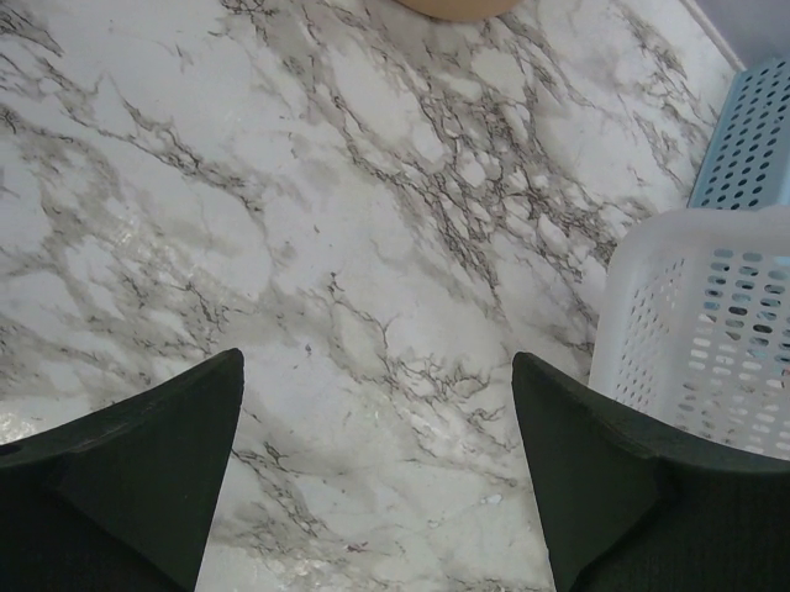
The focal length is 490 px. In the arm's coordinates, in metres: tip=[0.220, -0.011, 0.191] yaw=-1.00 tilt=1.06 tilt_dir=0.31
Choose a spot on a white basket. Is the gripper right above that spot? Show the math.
White basket: at (654, 354)
Going straight down, the gripper lands at: (275, 364)
Offset right in the picture ≈ 0.223 m
Offset up in the picture ≈ 0.004 m
Picture right, in the arm's axes = (cos(yaw), sin(yaw)) = (cos(-1.00), sin(-1.00)) = (0.540, -0.841)
Picture up, in the arm's axes = (-sin(yaw), cos(yaw)) = (0.841, 0.540)
Move = offset right * picture right + offset up * picture up = 0.223 * (0.540, -0.841) + 0.004 * (0.841, 0.540) = (0.124, -0.185) m
New position = tip + move = (0.220, -0.011) + (0.124, -0.185) = (0.344, -0.196) m
Distance to move = sqrt(0.124^2 + (-0.185)^2) = 0.223 m
Lined up (within 0.02 m)? 0.223 >= 0.02, so no
